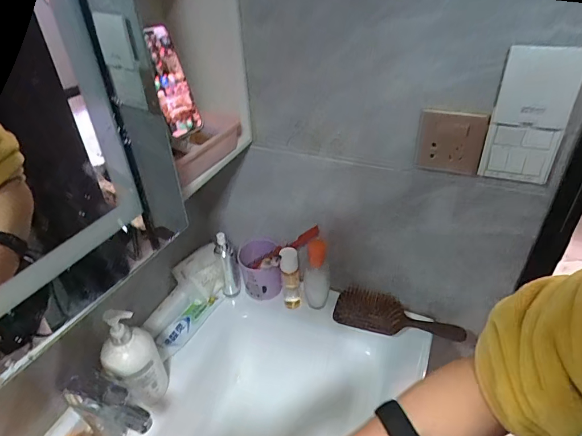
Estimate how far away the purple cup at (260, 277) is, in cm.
81.5
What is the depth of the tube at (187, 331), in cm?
77.5
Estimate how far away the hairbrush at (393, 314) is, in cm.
76.6
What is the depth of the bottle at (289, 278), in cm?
77.5
